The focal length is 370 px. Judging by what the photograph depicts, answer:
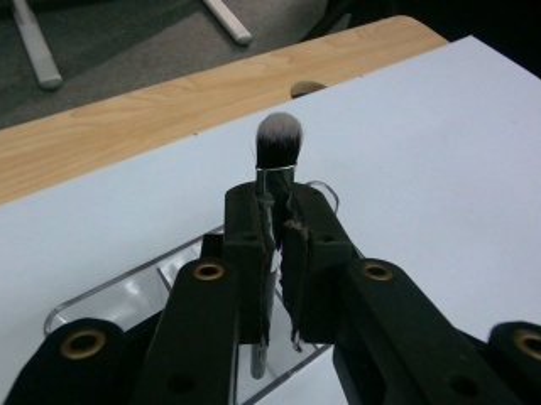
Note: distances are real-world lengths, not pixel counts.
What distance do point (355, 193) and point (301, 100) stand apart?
0.114 m

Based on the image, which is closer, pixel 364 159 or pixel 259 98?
pixel 364 159

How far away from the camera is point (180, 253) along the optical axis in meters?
0.246

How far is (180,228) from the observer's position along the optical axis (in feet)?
0.838

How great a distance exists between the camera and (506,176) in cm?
35.2

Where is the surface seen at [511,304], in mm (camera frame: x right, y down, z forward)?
(169, 72, 275)

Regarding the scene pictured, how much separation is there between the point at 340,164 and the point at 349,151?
0.77 inches

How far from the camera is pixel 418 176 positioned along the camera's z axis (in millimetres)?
331

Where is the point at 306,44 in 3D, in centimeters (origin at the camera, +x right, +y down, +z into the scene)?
(4.3, -19.4, 45.4)

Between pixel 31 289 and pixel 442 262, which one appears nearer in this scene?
pixel 31 289

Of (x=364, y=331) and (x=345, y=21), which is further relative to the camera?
(x=345, y=21)

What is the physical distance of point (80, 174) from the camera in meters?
0.287

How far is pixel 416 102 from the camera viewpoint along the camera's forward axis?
15.42 inches

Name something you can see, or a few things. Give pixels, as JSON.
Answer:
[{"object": "makeup brush", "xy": [279, 140]}]

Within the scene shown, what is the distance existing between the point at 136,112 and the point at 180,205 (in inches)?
5.08

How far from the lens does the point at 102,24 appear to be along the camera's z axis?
1.363 metres

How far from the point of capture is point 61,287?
21.5cm

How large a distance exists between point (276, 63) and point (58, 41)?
1230mm
